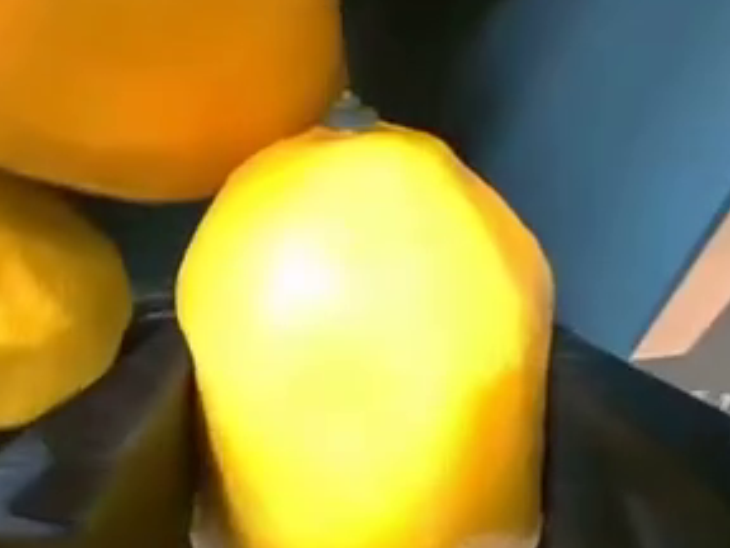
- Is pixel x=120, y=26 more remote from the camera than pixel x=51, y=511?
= yes
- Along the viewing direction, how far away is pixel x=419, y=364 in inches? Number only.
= 3.5
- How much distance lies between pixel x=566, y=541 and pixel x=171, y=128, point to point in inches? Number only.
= 2.7
